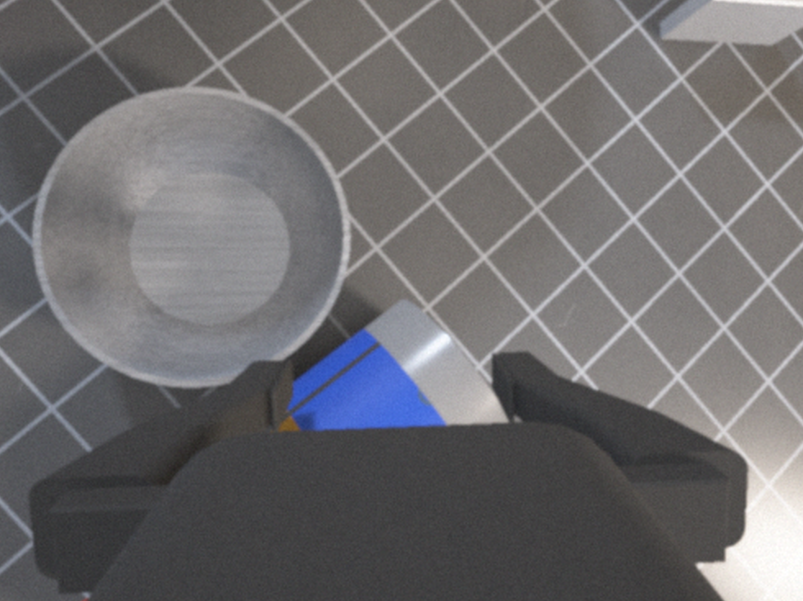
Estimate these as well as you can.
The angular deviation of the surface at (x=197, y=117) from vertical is 21°.
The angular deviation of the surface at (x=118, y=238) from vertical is 44°.
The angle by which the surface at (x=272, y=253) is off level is 0°.
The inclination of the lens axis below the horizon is 79°.
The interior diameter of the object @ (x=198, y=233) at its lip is 81 mm.
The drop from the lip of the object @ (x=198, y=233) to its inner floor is 32 mm.
